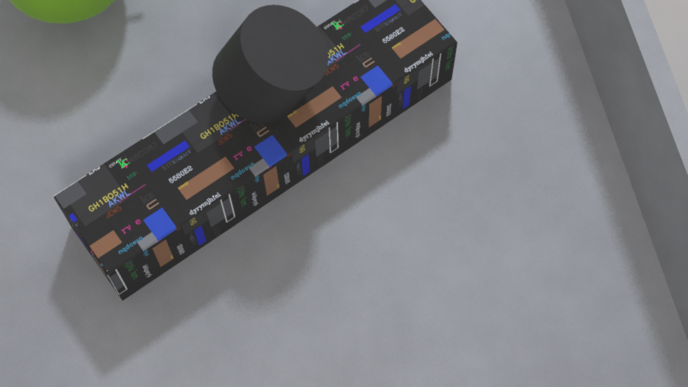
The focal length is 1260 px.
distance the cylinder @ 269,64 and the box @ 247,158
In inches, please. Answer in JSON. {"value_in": 2.0}
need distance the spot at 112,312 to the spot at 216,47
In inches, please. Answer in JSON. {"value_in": 5.6}
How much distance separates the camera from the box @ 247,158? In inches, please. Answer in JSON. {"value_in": 21.9}
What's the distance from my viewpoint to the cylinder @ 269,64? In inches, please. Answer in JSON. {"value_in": 20.7}
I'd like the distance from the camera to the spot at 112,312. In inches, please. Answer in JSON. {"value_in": 22.5}
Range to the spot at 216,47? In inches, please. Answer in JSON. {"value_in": 24.4}
